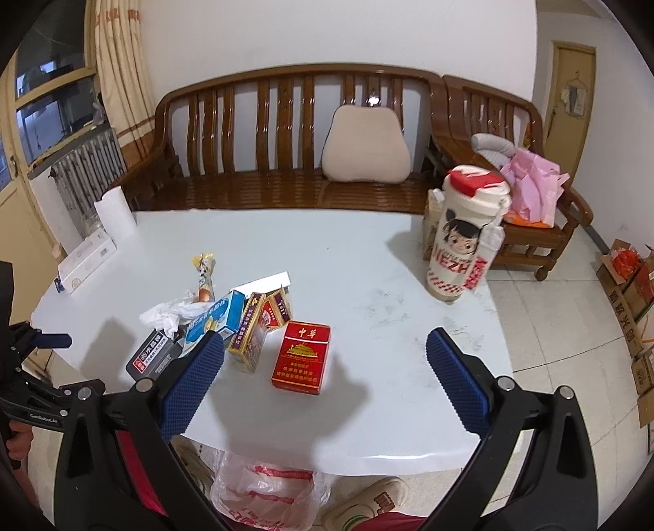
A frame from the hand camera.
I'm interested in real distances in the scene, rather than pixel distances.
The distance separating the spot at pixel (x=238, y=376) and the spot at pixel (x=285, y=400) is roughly 6.8 centimeters.
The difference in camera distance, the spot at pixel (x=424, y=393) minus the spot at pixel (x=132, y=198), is -72.7 centimeters.
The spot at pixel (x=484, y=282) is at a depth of 37.4 centimeters.
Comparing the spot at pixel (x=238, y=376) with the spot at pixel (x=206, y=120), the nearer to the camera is the spot at pixel (x=238, y=376).
